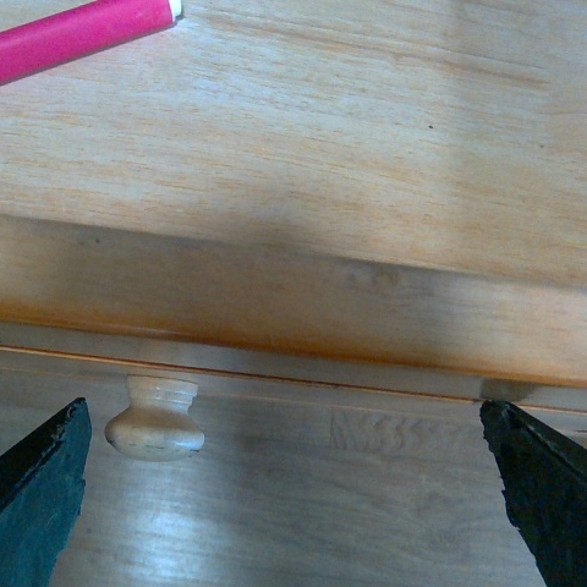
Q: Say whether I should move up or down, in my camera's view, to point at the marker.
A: up
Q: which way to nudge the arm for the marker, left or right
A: left
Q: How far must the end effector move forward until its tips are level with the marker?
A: approximately 10.3 centimetres
